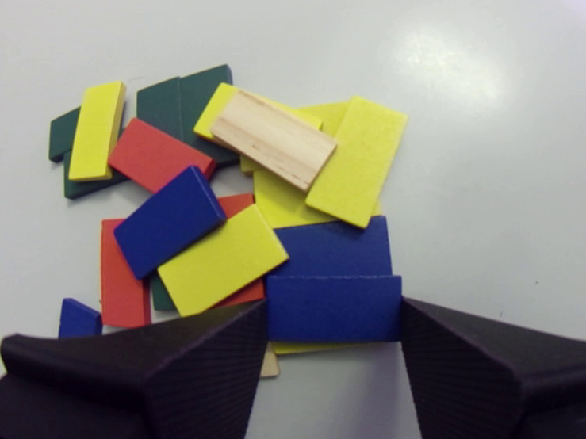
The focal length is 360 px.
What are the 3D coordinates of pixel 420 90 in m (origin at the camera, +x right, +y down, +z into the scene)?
(0.048, -0.050, 0.126)

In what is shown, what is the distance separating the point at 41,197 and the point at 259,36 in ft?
0.419

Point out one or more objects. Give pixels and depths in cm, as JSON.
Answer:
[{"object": "blue brick", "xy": [332, 307], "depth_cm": 14.0}]

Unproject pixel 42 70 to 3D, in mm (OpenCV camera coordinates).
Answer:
(-148, -84, 158)

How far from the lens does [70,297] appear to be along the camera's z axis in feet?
0.445

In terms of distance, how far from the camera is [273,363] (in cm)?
11.6

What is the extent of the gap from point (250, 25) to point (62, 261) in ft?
0.438

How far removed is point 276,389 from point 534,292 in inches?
4.01

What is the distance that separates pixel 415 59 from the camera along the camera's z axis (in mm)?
128

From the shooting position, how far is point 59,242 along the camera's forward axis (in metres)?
0.140

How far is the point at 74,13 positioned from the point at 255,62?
5.31 inches

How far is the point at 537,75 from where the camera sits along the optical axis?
0.120 metres

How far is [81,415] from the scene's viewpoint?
47 millimetres

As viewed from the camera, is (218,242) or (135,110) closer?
(218,242)

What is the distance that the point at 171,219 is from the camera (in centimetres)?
11.6

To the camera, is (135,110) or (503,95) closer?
(503,95)

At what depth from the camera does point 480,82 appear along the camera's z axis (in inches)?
4.86
